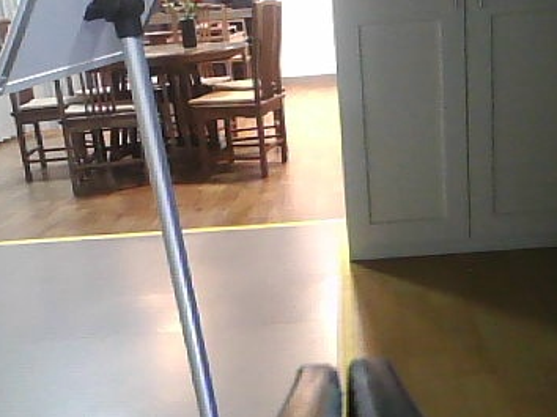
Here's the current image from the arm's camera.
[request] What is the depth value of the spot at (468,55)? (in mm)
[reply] 2800
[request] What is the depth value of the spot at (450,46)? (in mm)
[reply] 2795
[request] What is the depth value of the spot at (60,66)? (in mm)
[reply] 885
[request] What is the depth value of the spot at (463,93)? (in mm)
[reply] 2844
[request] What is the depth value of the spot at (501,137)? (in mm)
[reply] 2891
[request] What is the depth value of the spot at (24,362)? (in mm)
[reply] 2523
